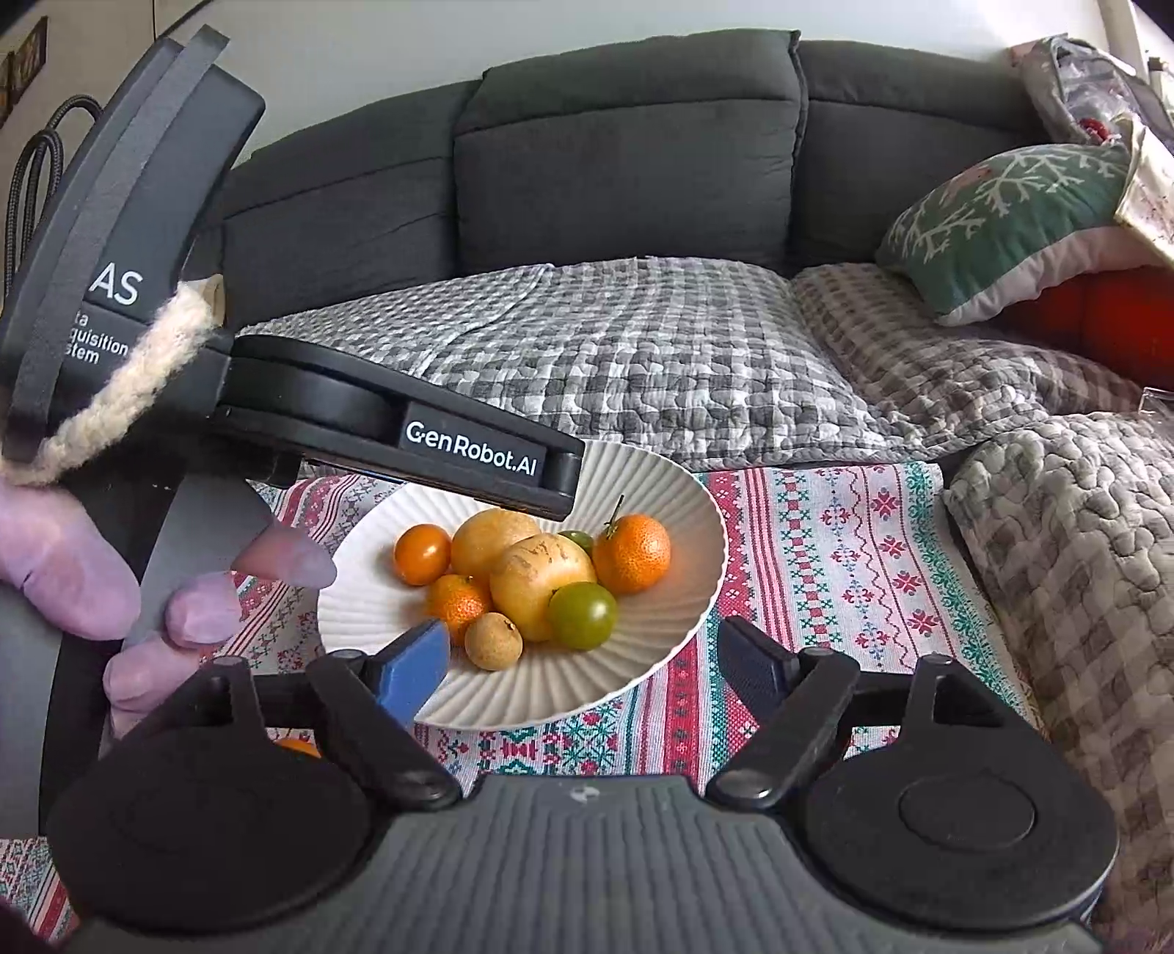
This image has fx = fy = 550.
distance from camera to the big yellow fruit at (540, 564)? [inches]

9.8 in

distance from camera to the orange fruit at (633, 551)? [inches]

9.8 in

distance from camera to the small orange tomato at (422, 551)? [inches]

11.3 in

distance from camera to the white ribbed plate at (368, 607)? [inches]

10.7 in

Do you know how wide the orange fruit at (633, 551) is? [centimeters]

3.7 cm

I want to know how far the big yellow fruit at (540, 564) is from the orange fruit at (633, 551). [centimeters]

4.3 cm

